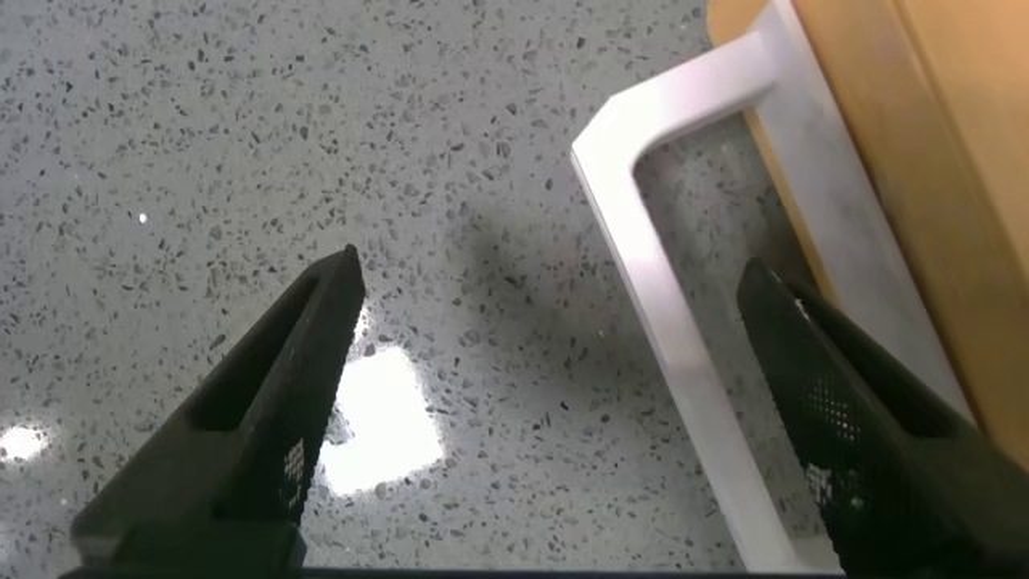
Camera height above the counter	17.6 cm
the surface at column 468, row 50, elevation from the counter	0.0 cm
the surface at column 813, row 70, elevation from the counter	5.3 cm
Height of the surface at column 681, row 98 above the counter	4.3 cm
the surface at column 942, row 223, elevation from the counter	6.8 cm
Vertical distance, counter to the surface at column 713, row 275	0.0 cm
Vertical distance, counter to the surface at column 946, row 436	9.6 cm
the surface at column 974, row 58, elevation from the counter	7.8 cm
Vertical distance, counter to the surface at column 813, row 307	7.1 cm
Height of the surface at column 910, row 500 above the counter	10.3 cm
